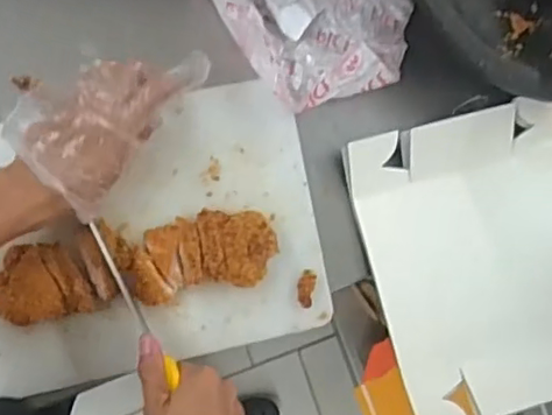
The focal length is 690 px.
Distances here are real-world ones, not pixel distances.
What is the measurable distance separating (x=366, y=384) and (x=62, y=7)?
3.026 feet

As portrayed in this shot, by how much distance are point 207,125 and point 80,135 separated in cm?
13.5

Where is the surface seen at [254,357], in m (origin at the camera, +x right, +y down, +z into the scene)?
(-0.048, 0.320, 1.465)

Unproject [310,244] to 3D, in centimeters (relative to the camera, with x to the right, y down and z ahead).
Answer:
(3.0, 3.4, 63.0)

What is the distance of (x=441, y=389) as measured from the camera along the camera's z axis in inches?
25.49

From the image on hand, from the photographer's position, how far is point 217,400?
0.526 meters

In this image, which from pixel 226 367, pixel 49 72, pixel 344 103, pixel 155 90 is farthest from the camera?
pixel 226 367

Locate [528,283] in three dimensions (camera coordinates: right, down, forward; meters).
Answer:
(0.238, 0.074, 0.688)

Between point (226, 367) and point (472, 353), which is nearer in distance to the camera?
point (472, 353)

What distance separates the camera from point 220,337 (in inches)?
24.21

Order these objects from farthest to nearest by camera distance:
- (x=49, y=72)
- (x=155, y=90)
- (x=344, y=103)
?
(x=344, y=103), (x=49, y=72), (x=155, y=90)

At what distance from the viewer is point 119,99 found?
0.510m

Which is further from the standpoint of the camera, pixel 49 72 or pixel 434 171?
pixel 434 171

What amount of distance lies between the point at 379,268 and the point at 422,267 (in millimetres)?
41

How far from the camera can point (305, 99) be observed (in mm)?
627

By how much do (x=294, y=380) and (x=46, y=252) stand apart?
102.0 cm

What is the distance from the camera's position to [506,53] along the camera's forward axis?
0.632m

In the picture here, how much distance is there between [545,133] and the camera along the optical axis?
0.698m

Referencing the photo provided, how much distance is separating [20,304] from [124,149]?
155 millimetres

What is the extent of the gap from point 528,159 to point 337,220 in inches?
7.82

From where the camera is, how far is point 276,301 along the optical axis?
62.3 centimetres

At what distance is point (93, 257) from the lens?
0.560 meters

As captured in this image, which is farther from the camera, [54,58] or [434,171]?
[434,171]
